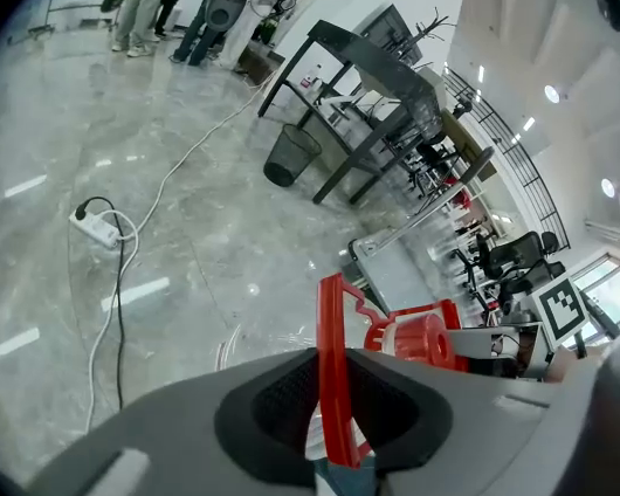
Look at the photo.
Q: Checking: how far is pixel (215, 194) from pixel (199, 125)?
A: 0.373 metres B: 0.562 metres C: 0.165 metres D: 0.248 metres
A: B
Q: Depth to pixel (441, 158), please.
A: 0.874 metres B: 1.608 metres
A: B
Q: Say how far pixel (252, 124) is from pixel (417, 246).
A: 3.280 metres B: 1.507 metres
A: B
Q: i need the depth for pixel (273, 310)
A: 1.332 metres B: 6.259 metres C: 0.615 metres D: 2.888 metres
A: C
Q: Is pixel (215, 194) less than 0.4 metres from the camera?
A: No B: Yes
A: A
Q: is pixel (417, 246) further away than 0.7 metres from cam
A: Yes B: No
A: A
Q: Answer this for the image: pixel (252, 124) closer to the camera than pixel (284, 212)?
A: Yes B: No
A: B
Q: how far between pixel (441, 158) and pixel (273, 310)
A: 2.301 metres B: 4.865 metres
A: A
